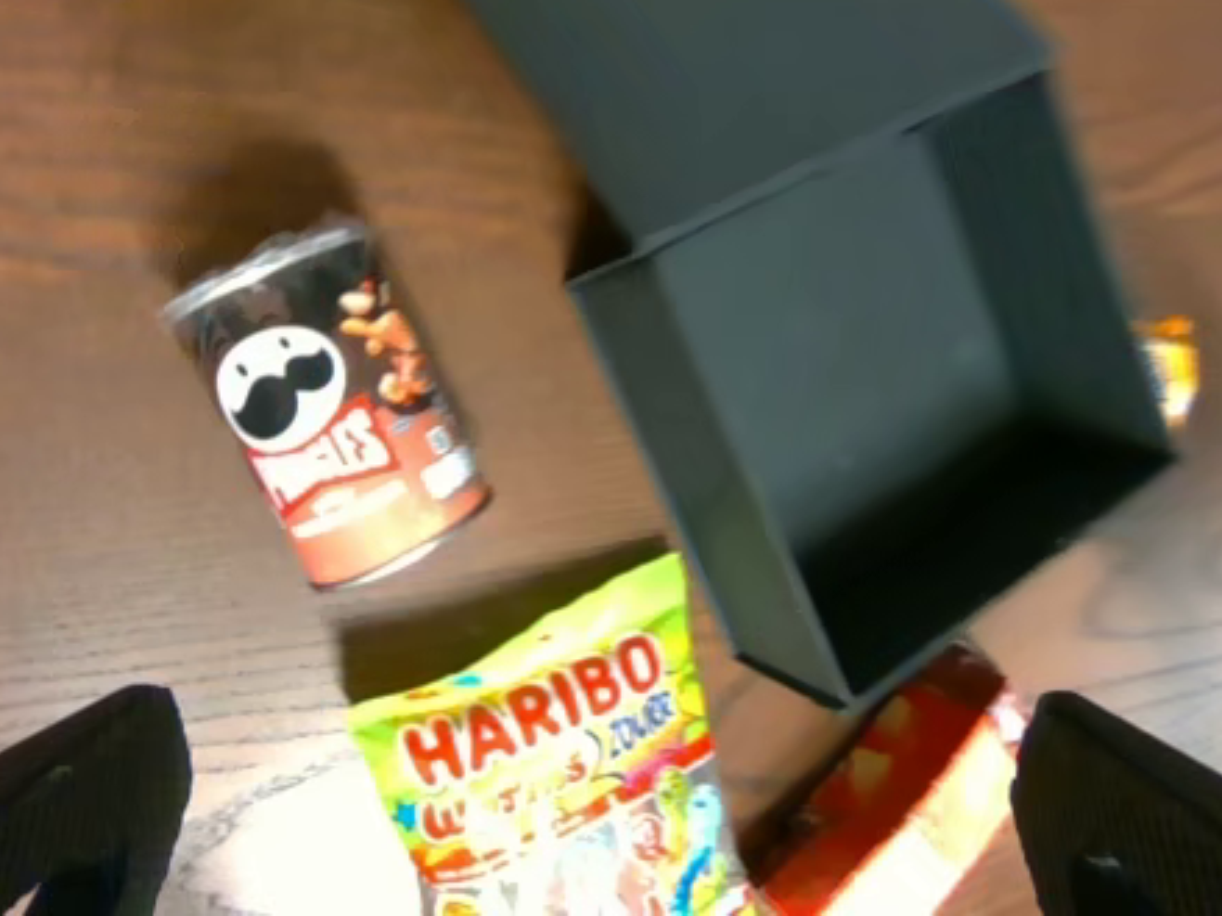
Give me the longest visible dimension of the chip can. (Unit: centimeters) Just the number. 10.4
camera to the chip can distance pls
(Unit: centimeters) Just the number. 26.8
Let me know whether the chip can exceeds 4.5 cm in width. yes
